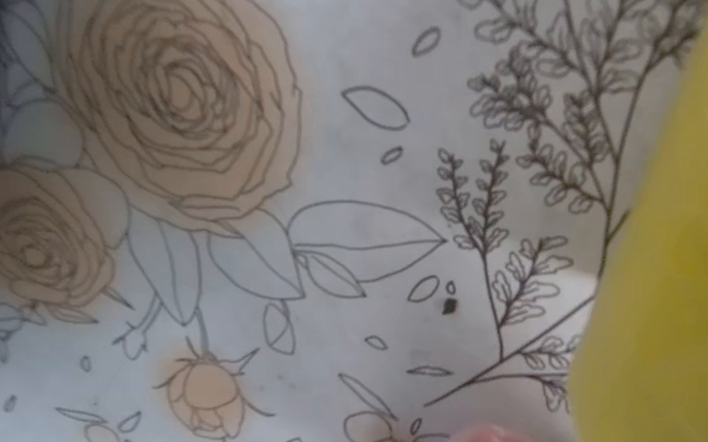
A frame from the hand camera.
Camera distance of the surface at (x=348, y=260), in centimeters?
about 8.8 cm
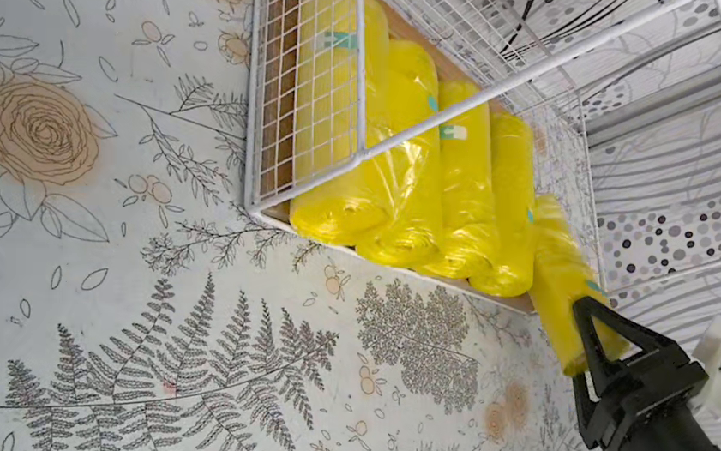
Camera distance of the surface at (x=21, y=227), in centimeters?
about 24.8 cm
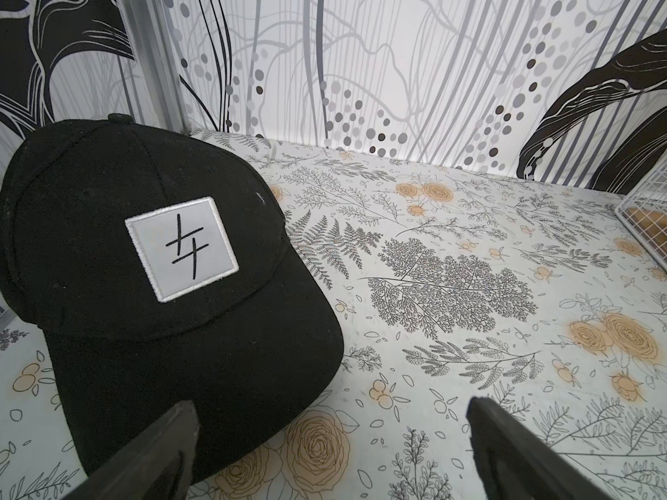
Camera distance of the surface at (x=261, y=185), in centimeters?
about 22.7 cm
